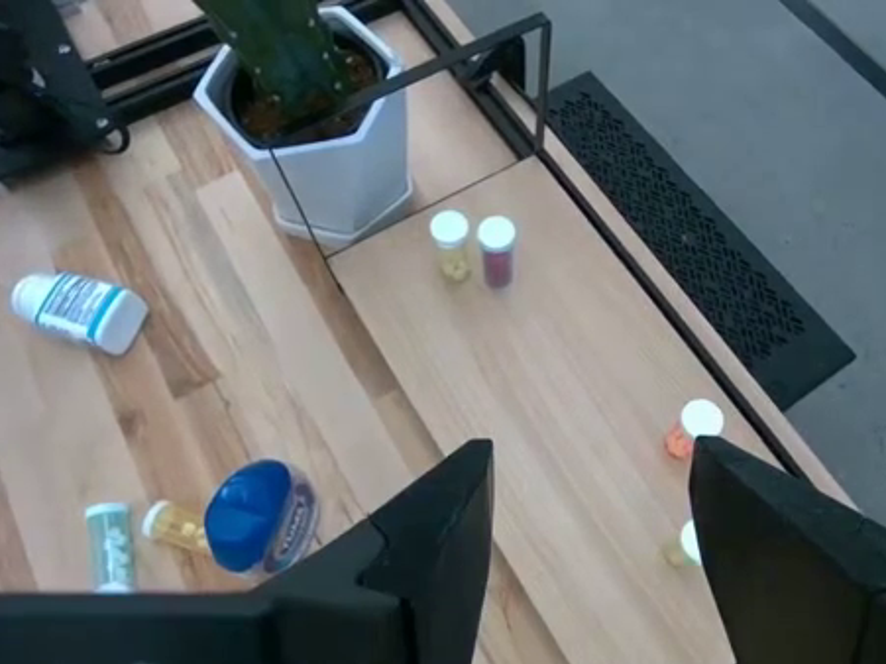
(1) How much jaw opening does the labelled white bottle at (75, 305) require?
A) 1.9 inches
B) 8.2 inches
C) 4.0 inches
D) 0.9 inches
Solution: A
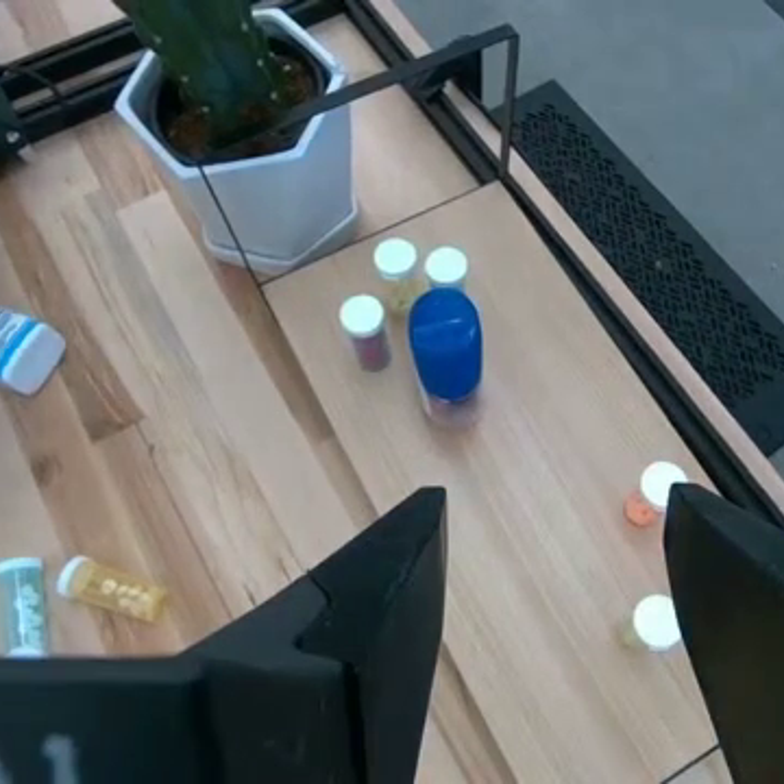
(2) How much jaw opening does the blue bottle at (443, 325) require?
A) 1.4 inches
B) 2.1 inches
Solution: A
